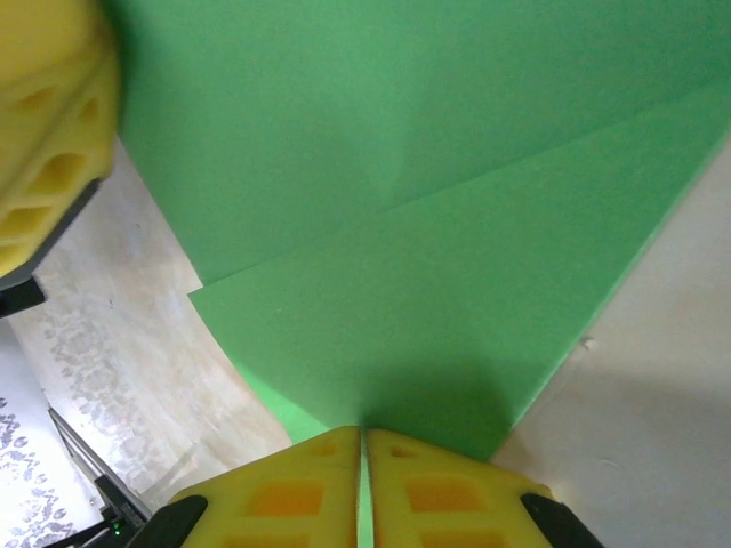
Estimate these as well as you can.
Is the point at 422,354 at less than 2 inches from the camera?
No.
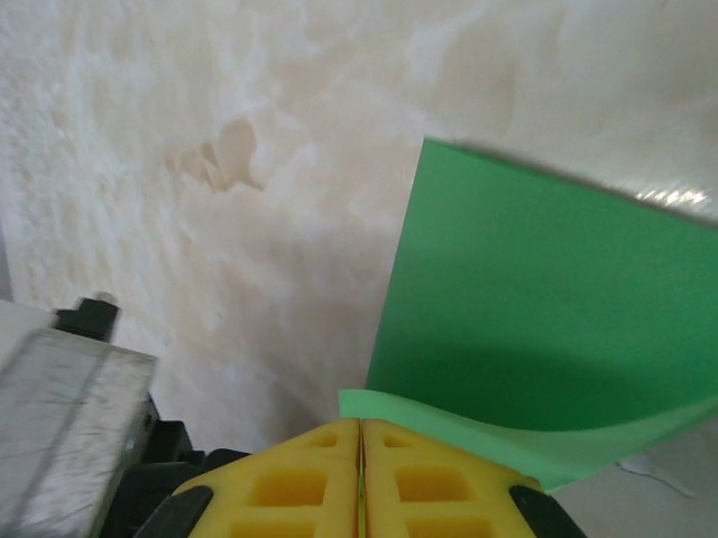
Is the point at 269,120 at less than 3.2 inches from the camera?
No.
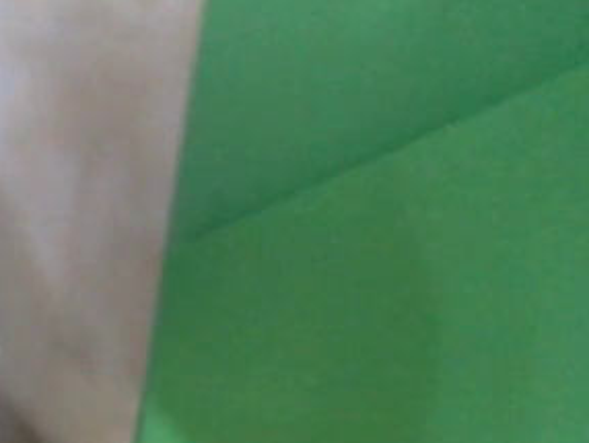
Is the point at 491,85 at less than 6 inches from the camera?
Yes.
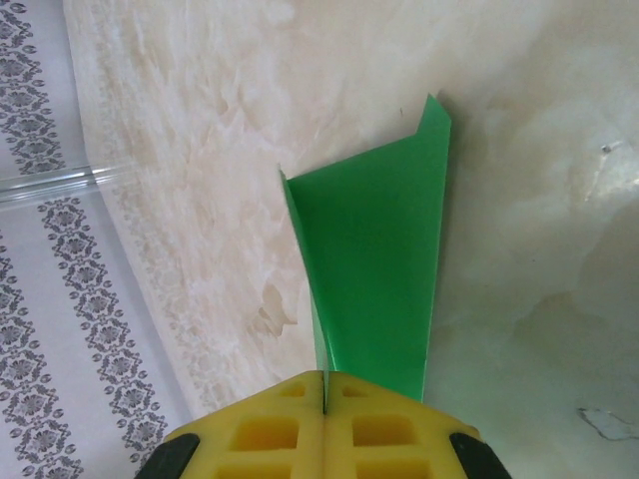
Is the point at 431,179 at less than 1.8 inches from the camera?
No.
